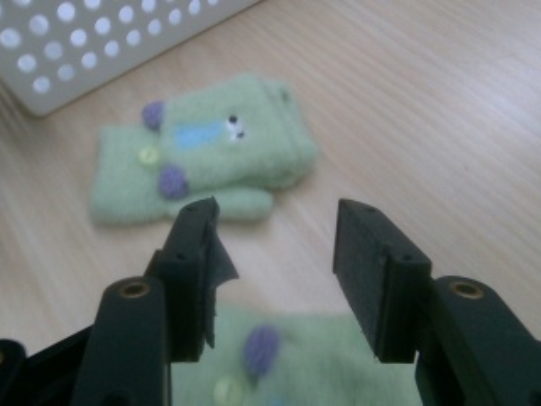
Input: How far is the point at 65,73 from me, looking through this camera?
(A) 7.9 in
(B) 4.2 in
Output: A
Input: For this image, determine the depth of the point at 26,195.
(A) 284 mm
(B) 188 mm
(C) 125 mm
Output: B
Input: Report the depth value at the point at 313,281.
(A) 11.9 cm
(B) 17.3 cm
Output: B
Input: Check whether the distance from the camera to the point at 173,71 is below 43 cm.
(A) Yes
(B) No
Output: A
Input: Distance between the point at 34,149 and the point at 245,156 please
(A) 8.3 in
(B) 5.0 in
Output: B
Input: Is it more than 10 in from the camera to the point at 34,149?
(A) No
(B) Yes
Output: A
